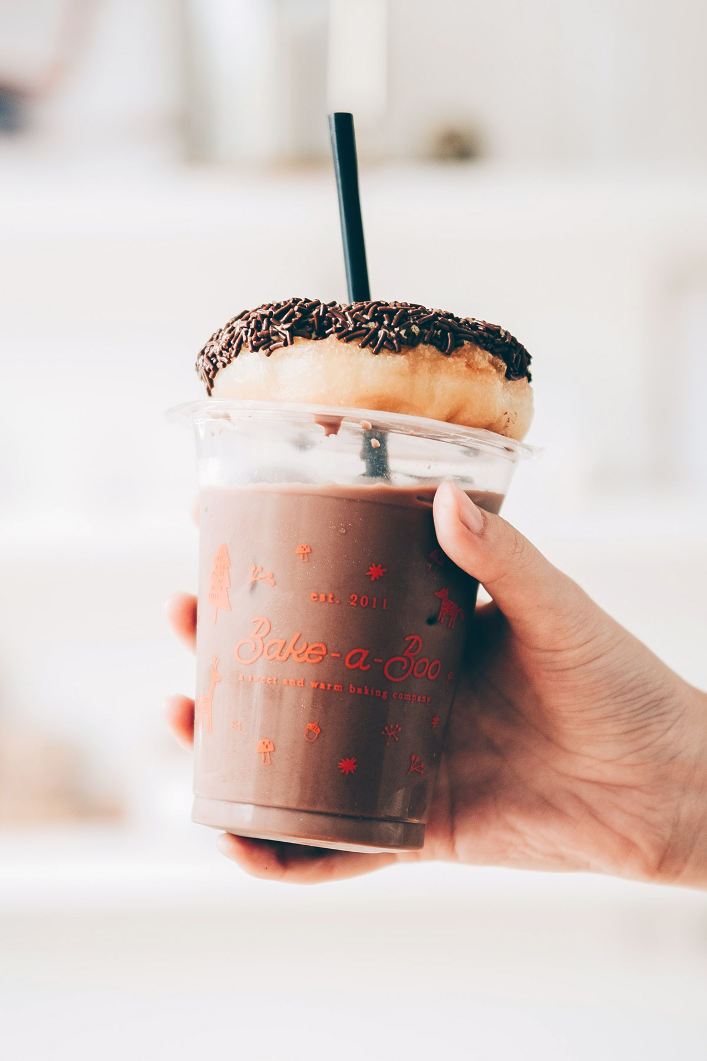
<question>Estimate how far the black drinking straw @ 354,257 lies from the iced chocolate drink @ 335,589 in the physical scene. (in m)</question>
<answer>0.100</answer>
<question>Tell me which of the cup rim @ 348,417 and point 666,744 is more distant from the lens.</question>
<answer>point 666,744</answer>
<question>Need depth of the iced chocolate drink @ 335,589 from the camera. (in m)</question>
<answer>0.370</answer>
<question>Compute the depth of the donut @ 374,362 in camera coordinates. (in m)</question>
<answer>0.365</answer>
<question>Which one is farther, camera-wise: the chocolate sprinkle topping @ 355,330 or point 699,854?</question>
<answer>point 699,854</answer>
